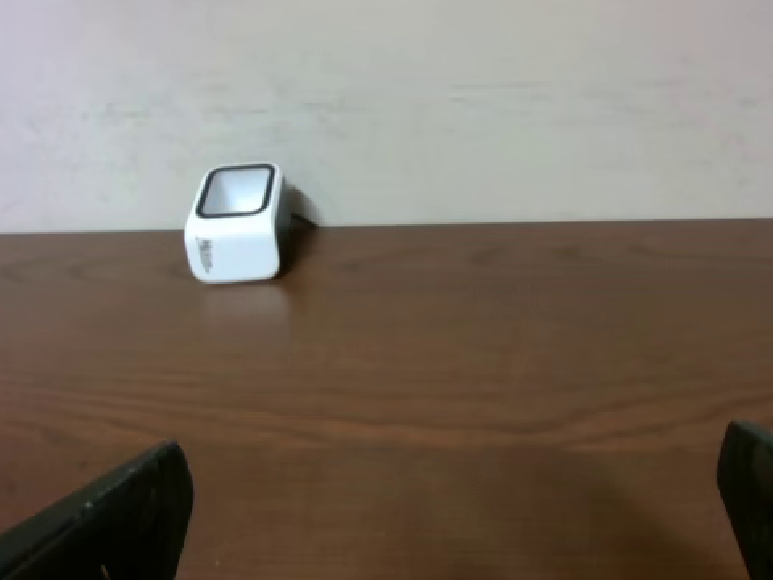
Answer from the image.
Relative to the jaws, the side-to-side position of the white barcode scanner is 19 cm to the left.
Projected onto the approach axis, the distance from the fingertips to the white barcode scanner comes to 39 cm.
